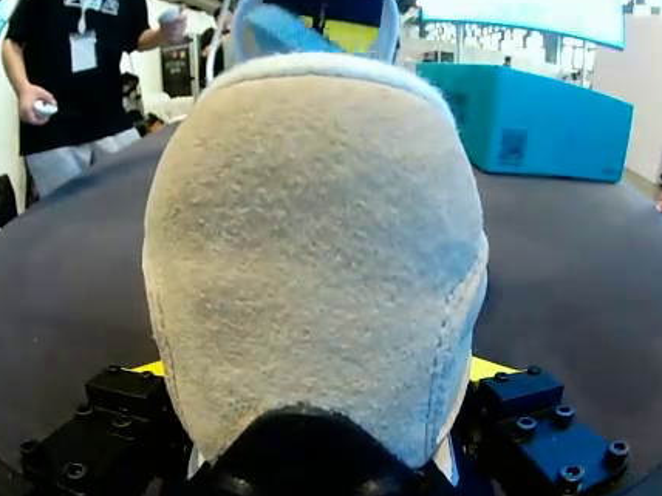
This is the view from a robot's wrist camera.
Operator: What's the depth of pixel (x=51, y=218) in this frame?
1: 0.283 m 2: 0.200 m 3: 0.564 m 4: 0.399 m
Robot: 1
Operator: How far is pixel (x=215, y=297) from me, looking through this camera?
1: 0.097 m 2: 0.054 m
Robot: 2
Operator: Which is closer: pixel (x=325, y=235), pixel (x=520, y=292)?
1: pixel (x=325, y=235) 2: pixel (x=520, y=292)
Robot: 1
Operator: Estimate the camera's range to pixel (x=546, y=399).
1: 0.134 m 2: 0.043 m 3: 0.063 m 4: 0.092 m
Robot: 3
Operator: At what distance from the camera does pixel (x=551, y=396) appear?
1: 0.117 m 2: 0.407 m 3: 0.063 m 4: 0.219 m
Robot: 3
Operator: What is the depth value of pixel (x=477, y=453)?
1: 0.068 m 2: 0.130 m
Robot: 1
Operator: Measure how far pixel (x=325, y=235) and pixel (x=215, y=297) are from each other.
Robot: 0.022 m
